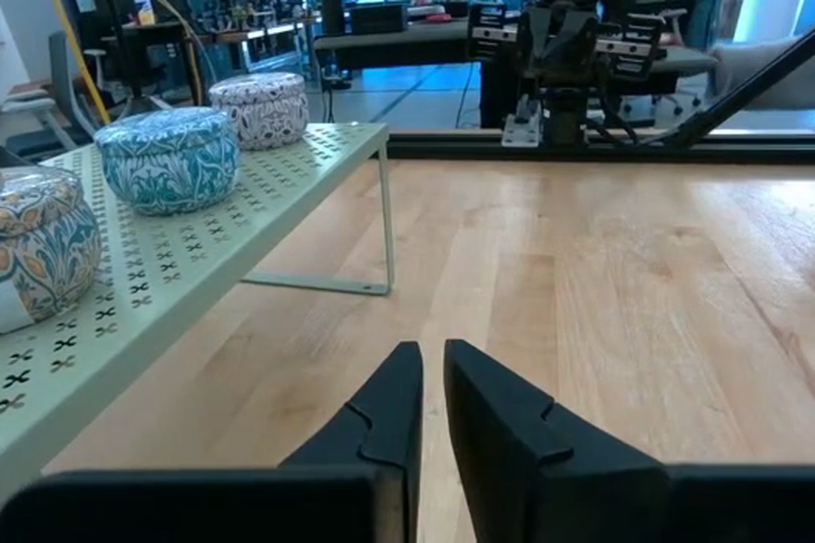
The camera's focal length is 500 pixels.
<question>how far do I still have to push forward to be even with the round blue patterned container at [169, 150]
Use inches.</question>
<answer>4.7</answer>
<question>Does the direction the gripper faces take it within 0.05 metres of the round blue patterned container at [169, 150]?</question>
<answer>No.</answer>
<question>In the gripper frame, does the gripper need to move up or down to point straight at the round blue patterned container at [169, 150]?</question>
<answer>up</answer>
